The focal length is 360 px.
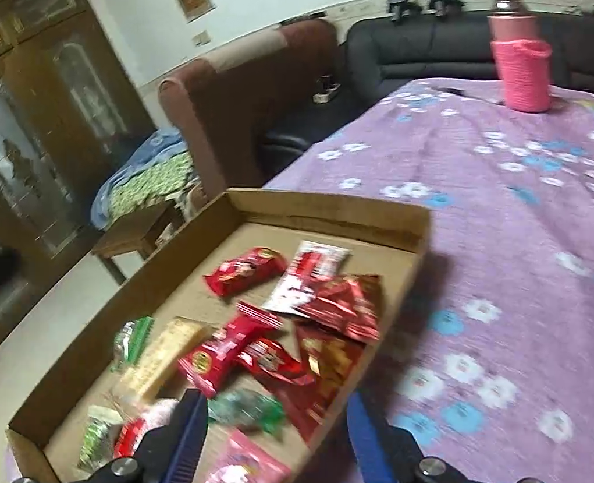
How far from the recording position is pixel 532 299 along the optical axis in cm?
19.5

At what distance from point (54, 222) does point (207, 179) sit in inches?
76.93

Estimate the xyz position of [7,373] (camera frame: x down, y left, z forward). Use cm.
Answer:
(83.0, 205.0, 179.3)

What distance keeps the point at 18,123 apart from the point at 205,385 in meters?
3.086

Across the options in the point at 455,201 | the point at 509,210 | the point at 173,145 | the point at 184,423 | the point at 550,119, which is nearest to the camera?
the point at 184,423

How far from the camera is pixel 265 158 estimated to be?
1458mm

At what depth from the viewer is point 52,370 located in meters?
0.217

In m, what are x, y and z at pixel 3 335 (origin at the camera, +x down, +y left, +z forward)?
(0.666, 2.452, 2.172)

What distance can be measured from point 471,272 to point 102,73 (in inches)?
132.79

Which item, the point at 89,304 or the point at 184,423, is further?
the point at 89,304

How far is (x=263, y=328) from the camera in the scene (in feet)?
0.736

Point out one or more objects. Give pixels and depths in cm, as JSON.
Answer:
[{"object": "cardboard tray", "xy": [328, 207], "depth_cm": 28.9}]

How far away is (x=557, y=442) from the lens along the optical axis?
0.123 meters

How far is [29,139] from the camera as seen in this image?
2.238 meters

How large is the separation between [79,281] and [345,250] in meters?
2.724

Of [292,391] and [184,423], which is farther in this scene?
[292,391]

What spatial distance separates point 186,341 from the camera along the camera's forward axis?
0.746ft

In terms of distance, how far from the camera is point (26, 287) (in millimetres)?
2352
